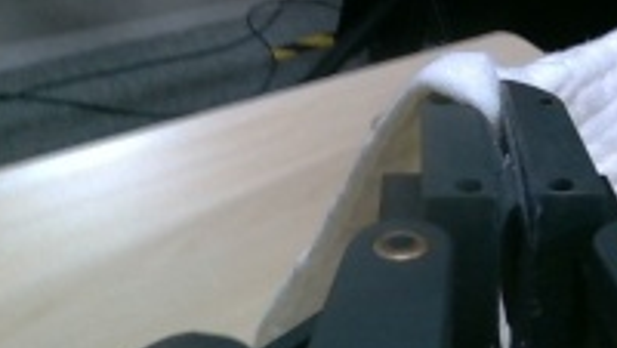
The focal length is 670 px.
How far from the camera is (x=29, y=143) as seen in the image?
1.427m

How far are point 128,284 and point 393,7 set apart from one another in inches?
47.32

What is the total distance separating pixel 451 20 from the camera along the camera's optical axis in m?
1.439

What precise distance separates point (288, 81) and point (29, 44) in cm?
61.1

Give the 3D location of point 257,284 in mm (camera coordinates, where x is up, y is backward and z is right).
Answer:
(-64, -414, -28)

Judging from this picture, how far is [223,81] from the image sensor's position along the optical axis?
5.636 feet

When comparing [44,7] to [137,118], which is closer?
[137,118]

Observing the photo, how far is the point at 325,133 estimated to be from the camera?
20.76 inches

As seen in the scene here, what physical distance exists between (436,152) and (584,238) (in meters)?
0.023

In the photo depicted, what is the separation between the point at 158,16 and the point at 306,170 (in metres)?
1.531

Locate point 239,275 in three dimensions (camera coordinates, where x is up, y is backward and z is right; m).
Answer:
(-0.059, -0.417, -0.039)

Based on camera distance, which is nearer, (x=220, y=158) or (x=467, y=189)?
(x=467, y=189)

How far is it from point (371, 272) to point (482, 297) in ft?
0.057

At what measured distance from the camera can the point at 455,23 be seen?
1437 millimetres

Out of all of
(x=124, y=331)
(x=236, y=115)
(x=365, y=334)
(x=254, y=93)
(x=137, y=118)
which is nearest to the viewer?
(x=365, y=334)

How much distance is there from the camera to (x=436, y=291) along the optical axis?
2.55 inches

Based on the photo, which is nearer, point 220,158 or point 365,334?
point 365,334

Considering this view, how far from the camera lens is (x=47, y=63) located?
163.9cm

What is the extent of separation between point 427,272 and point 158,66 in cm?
170.9

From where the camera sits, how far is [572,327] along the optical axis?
78mm

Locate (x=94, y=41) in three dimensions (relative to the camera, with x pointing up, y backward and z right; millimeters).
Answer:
(335, -1752, -526)

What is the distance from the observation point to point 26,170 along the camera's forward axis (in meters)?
0.452

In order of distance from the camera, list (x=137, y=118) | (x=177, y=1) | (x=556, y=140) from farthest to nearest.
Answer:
(x=177, y=1) → (x=137, y=118) → (x=556, y=140)
